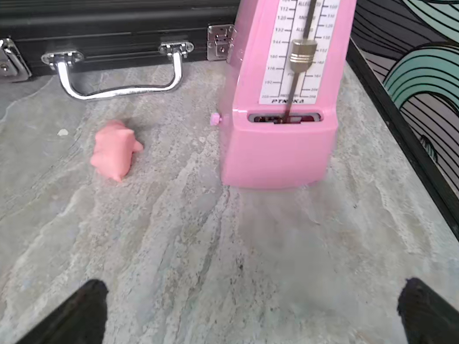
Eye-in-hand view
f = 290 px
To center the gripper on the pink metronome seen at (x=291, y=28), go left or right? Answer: right
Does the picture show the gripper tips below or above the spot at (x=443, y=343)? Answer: above
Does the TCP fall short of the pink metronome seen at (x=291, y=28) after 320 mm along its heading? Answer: no
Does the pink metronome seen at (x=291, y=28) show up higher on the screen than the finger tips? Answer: yes
